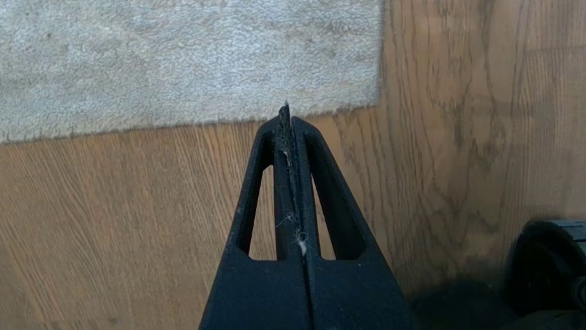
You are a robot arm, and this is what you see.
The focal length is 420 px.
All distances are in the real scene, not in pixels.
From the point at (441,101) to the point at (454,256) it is 8.5 inches.
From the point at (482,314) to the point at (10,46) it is 23.1 inches.
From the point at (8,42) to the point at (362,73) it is 14.6 inches.
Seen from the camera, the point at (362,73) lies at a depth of 17.1 inches.
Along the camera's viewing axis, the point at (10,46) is 16.0 inches out.
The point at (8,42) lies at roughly 15.9 inches from the camera.
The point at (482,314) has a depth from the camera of 19.1 inches.
